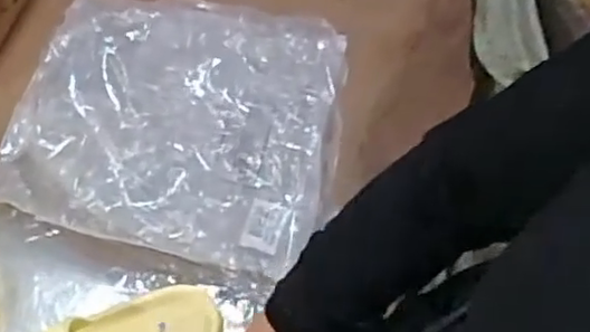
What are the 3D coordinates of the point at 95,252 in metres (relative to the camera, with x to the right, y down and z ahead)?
(-0.208, 0.090, 0.718)

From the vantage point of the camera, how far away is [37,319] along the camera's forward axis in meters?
0.670

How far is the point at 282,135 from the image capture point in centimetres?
78.3

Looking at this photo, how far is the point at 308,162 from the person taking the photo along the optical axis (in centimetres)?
77.2

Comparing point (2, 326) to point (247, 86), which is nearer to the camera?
point (2, 326)

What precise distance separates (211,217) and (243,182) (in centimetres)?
5.3

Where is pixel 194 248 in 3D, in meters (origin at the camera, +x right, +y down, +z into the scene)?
(-0.104, 0.085, 0.726)

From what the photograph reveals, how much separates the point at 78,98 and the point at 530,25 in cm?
53.8

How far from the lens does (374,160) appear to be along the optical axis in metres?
0.839

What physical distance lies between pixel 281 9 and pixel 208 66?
158mm

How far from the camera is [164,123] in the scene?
2.551 ft

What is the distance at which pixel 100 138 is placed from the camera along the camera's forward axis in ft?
2.488

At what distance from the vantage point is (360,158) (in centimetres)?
83.5

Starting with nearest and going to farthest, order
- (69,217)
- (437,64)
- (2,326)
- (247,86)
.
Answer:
(2,326) → (69,217) → (247,86) → (437,64)

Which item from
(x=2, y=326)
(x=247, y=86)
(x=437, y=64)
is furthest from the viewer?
(x=437, y=64)

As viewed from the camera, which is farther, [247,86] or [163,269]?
[247,86]

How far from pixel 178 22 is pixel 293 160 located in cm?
21.7

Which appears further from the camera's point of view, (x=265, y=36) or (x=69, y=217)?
(x=265, y=36)

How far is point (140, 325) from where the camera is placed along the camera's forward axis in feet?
2.174

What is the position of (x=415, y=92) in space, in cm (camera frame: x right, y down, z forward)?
(13.9, -8.9, 87.3)

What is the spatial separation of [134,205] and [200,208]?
2.81 inches

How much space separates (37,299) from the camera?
68.1 centimetres

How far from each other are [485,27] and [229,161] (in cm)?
35.4
